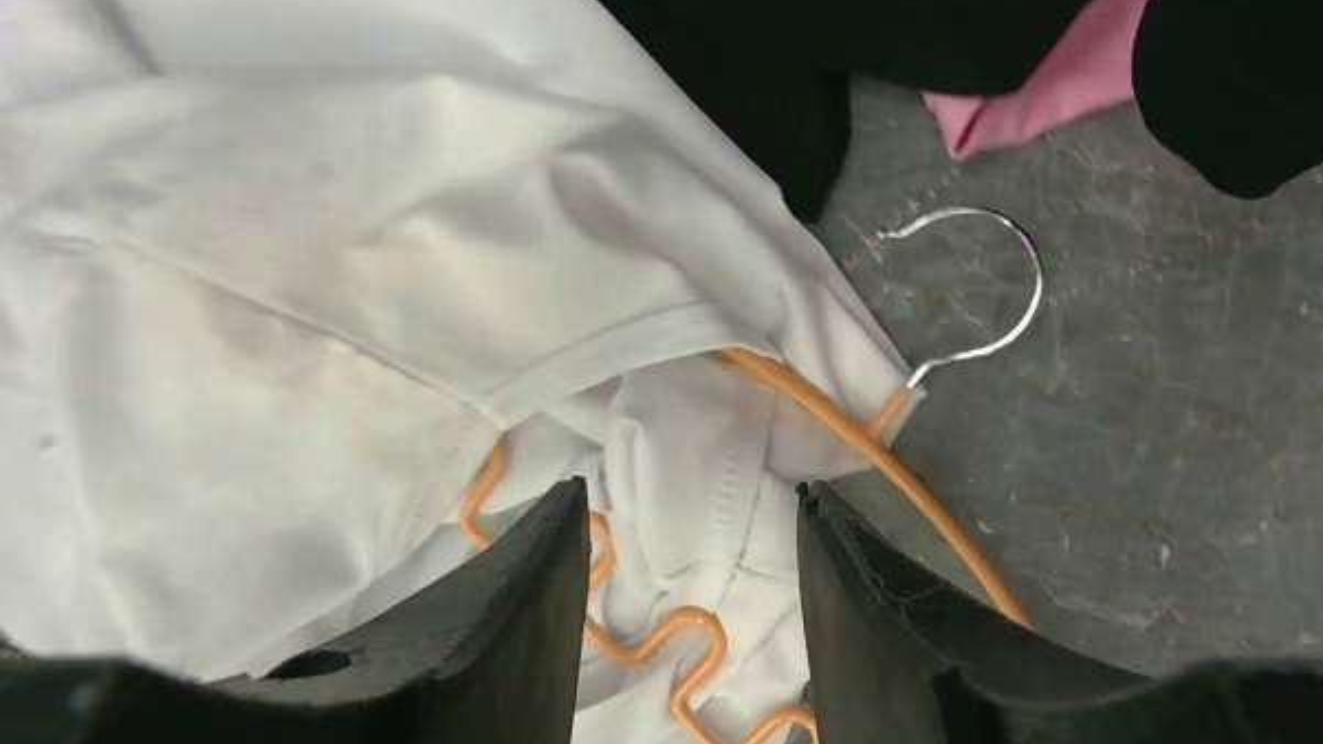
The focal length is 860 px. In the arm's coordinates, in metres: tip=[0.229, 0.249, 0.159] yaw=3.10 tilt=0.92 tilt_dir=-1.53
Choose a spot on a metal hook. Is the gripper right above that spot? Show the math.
Metal hook: pixel (947, 212)
Spot straight below the gripper: (736, 478)
Gap right in the image ≈ 0.069 m
Gap up in the image ≈ 0.089 m
Image right, in the arm's axes = (cos(yaw), sin(yaw)) = (cos(3.10), sin(3.10)) = (-0.999, 0.042)
Image up, in the arm's axes = (-sin(yaw), cos(yaw)) = (-0.042, -0.999)
Move = gap right · image right + gap up · image up = 0.069 · (-0.999, 0.042) + 0.089 · (-0.042, -0.999) = (-0.073, -0.086) m
New position = tip + move = (0.229, 0.249) + (-0.073, -0.086) = (0.156, 0.163) m
Length of the move = √((-0.073)² + (-0.086)²) = 0.113 m
Lined up (within 0.02 m)? 0.113 ≥ 0.02, so no
